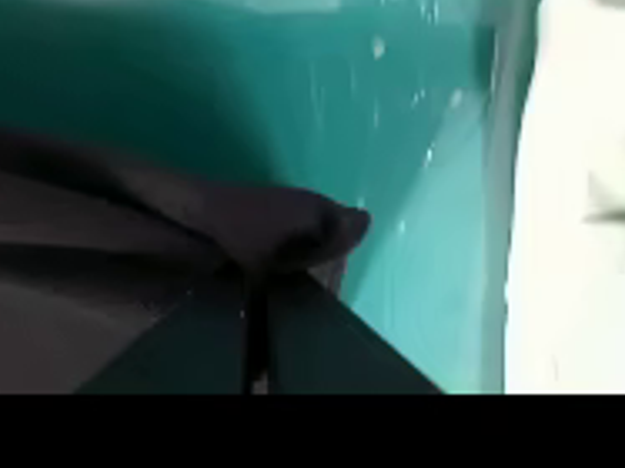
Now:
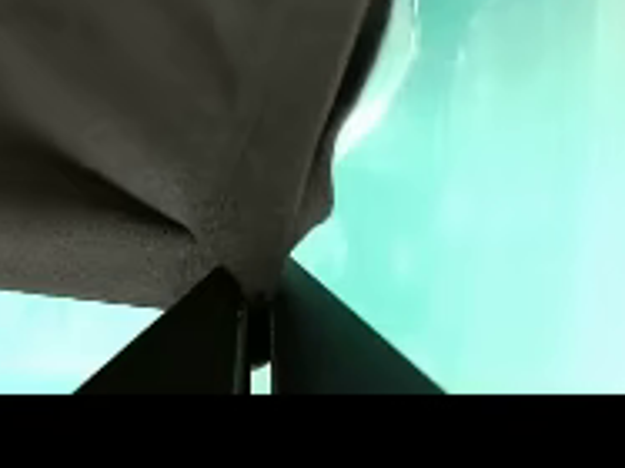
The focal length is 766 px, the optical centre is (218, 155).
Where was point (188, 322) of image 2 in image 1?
on the gripper
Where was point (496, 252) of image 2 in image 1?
out of view
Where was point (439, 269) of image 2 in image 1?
out of view
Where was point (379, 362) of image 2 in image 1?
on the gripper
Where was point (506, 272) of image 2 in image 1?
out of view
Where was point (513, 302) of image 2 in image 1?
out of view
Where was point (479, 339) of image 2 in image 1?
out of view
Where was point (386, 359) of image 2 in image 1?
on the gripper
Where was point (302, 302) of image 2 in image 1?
on the gripper
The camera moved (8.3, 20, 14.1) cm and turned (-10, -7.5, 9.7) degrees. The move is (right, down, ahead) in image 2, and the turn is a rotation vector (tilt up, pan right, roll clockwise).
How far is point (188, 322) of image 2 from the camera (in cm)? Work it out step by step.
Match in image 1: it moves with the camera, so can't triangulate
Depth ≈ 12.6 cm
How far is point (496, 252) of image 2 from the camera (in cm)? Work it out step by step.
Match in image 1: out of view, so can't triangulate
Depth ≈ 29.3 cm
